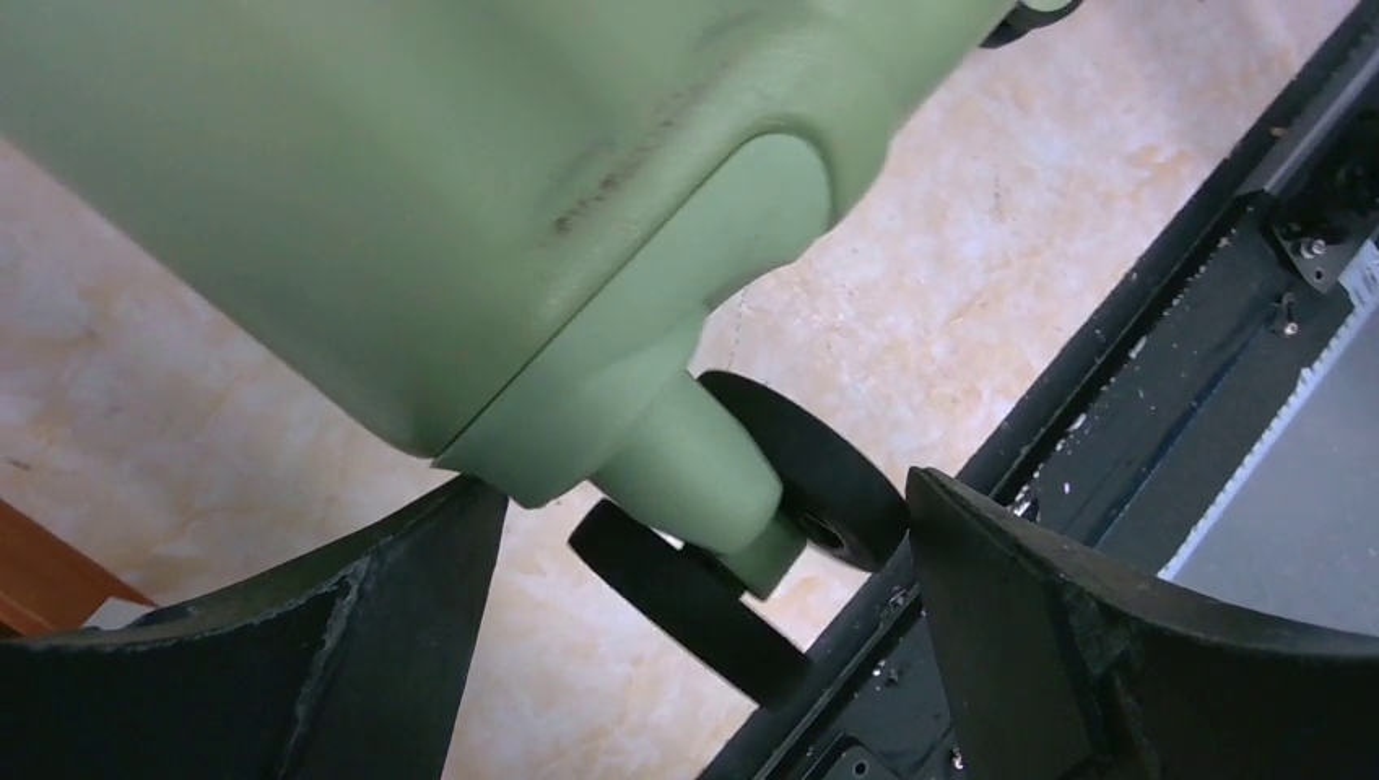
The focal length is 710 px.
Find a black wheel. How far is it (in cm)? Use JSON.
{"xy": [667, 580], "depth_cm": 12.4}
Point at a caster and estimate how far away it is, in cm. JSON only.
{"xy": [1012, 33], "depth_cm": 38.1}
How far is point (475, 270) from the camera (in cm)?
8.9
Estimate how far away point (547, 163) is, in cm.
8.9
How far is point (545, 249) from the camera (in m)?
0.090
